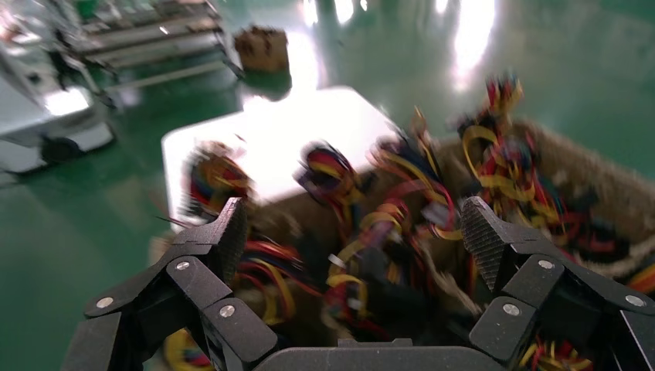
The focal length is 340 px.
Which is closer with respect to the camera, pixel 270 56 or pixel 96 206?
pixel 96 206

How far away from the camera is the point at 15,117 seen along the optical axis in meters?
1.64

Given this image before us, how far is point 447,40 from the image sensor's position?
272.0cm

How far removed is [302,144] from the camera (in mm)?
768

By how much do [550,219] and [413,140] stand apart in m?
0.14

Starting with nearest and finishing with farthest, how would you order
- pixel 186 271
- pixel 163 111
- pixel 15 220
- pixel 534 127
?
pixel 186 271 → pixel 534 127 → pixel 15 220 → pixel 163 111

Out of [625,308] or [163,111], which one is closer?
[625,308]

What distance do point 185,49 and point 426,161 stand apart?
108.35 inches

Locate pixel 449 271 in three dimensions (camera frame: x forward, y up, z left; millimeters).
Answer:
(300, -74, -108)

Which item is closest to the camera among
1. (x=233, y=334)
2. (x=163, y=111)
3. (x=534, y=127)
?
(x=233, y=334)

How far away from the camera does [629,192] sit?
0.29 metres

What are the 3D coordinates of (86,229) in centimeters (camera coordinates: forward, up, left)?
(147.6, -17.6, 107.4)

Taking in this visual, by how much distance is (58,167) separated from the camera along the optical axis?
5.984 feet

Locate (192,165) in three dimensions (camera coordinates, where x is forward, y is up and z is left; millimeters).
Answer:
(252, 18, 103)

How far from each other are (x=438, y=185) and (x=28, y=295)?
1589 mm

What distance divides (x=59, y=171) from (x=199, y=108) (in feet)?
2.73

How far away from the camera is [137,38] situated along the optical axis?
2.27m

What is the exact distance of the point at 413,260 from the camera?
0.28 meters

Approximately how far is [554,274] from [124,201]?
1826mm

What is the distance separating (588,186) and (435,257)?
0.16 meters

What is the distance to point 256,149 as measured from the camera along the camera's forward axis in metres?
0.76

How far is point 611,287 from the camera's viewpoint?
9.0 cm

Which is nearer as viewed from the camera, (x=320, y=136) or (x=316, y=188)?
(x=316, y=188)
